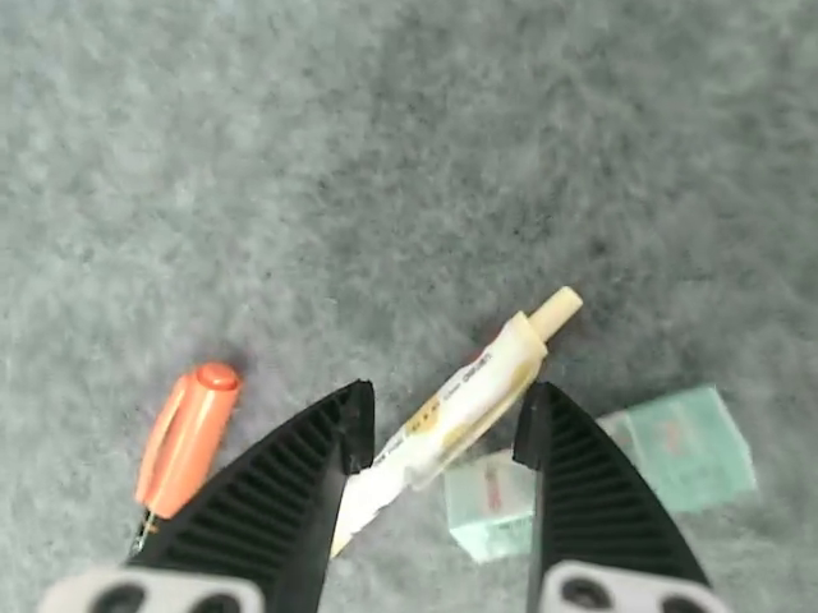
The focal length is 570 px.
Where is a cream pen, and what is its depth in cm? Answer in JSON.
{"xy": [460, 402], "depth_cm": 12.4}
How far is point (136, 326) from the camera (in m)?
0.147
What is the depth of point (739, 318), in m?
0.118
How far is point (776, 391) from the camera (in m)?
0.119
